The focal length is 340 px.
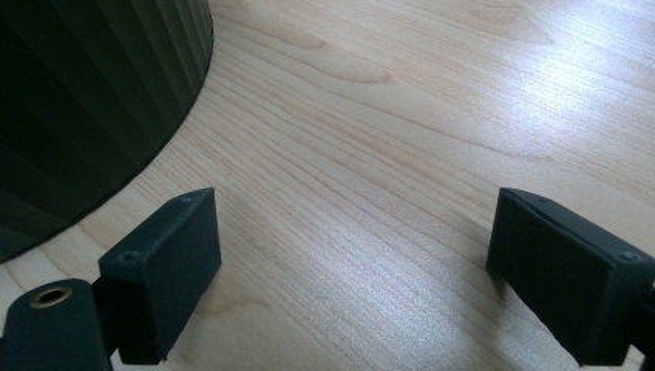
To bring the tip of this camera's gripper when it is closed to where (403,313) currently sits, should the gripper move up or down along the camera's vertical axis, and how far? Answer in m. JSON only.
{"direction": "down", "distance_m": 0.029}

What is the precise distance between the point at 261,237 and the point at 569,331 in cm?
8.1

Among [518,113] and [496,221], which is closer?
[496,221]

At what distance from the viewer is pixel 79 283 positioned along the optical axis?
5.5 cm

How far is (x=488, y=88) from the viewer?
0.441 ft

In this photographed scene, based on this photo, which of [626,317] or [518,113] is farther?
[518,113]

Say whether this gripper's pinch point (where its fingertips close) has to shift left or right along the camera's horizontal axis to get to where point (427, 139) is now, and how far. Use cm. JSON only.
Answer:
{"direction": "right", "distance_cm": 2.8}

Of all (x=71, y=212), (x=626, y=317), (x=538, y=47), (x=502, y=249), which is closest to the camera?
(x=626, y=317)

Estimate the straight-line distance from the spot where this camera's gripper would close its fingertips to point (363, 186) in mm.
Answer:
7

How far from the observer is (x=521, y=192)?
85 millimetres

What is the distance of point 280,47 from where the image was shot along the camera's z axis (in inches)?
5.81

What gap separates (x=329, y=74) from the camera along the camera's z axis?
0.139 meters

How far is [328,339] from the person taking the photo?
92mm

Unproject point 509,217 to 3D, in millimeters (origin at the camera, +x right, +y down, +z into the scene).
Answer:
(45, 8, 83)

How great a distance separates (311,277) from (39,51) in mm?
85

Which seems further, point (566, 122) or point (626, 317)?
point (566, 122)

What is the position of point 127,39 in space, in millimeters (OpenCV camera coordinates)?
(-54, -39, 90)

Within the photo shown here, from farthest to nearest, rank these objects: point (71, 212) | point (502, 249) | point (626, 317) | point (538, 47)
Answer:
1. point (538, 47)
2. point (71, 212)
3. point (502, 249)
4. point (626, 317)

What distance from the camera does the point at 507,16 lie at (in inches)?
6.13

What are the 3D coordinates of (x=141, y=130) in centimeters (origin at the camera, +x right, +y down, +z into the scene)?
(-6.0, -1.8, 10.8)

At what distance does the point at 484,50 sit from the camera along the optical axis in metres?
0.145

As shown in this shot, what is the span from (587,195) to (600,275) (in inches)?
2.51

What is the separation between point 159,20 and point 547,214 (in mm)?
116

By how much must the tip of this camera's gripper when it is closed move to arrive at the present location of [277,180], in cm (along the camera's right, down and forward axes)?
(-2.6, -0.8, 0.3)

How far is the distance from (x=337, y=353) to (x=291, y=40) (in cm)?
12.6

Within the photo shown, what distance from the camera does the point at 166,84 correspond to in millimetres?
110

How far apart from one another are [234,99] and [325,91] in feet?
0.119
